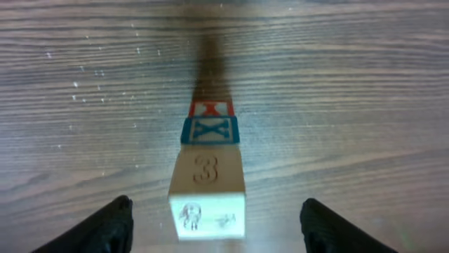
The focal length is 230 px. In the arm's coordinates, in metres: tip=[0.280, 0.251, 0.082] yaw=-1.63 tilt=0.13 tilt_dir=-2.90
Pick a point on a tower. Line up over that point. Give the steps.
Tower: at (209, 175)
Spot straight below the gripper: (222, 209)
Error right in the picture ≈ -0.005 m
Error up in the picture ≈ 0.009 m
Picture right, in the arm's axes = (cos(yaw), sin(yaw)) = (cos(-1.63), sin(-1.63)) = (-0.059, -0.998)
Picture up, in the arm's axes = (-sin(yaw), cos(yaw)) = (0.998, -0.059)
Move = error right * picture right + error up * picture up = -0.005 * (-0.059, -0.998) + 0.009 * (0.998, -0.059) = (0.009, 0.004) m
Goal = tip + move = (0.280, 0.251) + (0.009, 0.004) = (0.289, 0.255) m
Distance to move = sqrt(0.009^2 + 0.004^2) = 0.010 m
Lined up to begin with (within 0.02 m)? 0.010 < 0.02, so yes
